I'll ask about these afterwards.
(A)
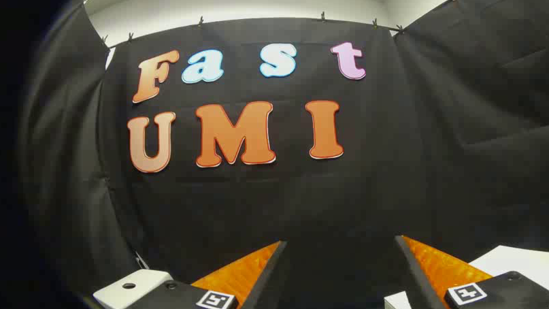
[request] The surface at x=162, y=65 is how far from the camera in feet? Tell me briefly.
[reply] Close to 4.2 ft.
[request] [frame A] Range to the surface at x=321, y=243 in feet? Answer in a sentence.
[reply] That's 3.4 ft.
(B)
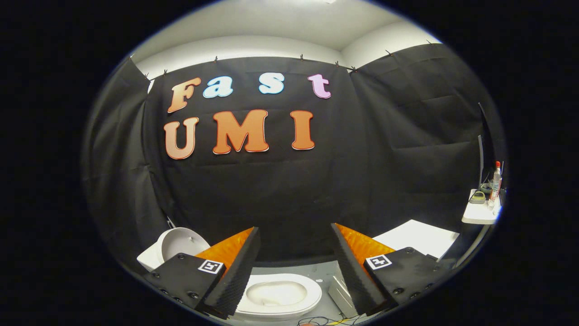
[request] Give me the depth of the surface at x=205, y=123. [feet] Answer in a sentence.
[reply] I'd say 3.1 ft.
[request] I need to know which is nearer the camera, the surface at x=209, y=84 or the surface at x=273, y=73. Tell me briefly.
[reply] Closer: the surface at x=209, y=84
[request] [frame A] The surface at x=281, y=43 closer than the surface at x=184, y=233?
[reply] no
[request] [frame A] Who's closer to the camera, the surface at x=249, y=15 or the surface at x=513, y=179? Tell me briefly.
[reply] The surface at x=513, y=179, by the look of it.
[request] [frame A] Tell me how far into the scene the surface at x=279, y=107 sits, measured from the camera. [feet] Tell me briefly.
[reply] About 4.0 ft from the camera.
